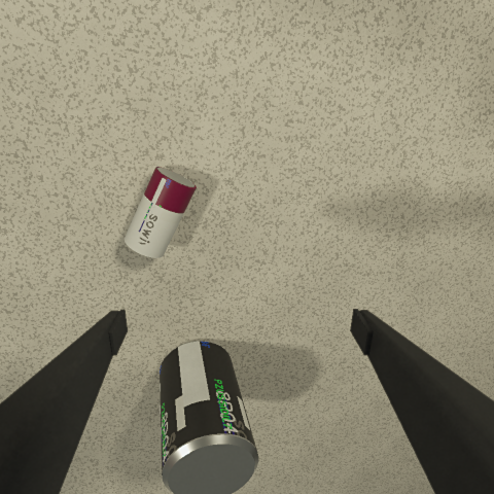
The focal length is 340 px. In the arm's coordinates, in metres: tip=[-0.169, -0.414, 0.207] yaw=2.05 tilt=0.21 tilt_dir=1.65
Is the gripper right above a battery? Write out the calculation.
Battery: at (159, 213)
Going straight down, the gripper lands at: (191, 189)
Error right in the image ≈ -0.026 m
Error up in the image ≈ -0.007 m
Image right, in the arm's axes = (cos(yaw), sin(yaw)) = (cos(2.05), sin(2.05)) = (-0.461, 0.887)
Image up, in the arm's axes = (-sin(yaw), cos(yaw)) = (-0.887, -0.461)
Move = error right · image right + error up · image up = -0.026 · (-0.461, 0.887) + (-0.007) · (-0.887, -0.461) = (0.018, -0.020) m
Goal = tip + move = (-0.169, -0.414) + (0.018, -0.020) = (-0.151, -0.434) m
Distance to move = √(0.018² + (-0.020)²) = 0.027 m
Lined up (within 0.02 m)? 0.027 ≥ 0.02, so no
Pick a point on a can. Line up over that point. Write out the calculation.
Can: at (204, 422)
Going straight down, the gripper lands at: (191, 189)
Error right in the image ≈ -0.007 m (as if seen from straight overhead; perspective puts the point's pixel right of the landing spot)
Error up in the image ≈ -0.150 m
Image right, in the arm's axes = (cos(yaw), sin(yaw)) = (cos(2.05), sin(2.05)) = (-0.461, 0.887)
Image up, in the arm's axes = (-sin(yaw), cos(yaw)) = (-0.887, -0.461)
Move = error right · image right + error up · image up = -0.007 · (-0.461, 0.887) + (-0.150) · (-0.887, -0.461) = (0.136, 0.063) m
Goal = tip + move = (-0.169, -0.414) + (0.136, 0.063) = (-0.033, -0.351) m
Distance to move = √(0.136² + 0.063²) = 0.150 m
Lined up before the move (within 0.02 m)? 0.150 ≥ 0.02, so no
